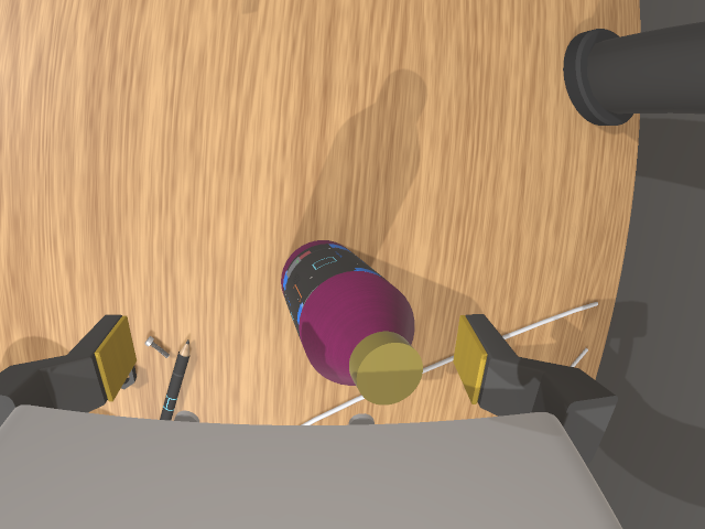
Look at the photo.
For this image, determine the depth of the surface at (263, 216). Report lengths in centimeters. Return JSON. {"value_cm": 31.2}
Depth reading at the bolt at (155, 346) in centimeters? Return JSON. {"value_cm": 30.8}
closest to cam between the pen at (175, 382) and the bottle at (351, 322)? Return JSON. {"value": "bottle"}
Looking at this photo, is the surface at (501, 11) or the surface at (562, 338) farther from where the picture was taken? Return JSON. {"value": "surface at (562, 338)"}
Checking: how far is the surface at (438, 138) from my camera right now in centimeters? Return JSON. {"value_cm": 33.2}
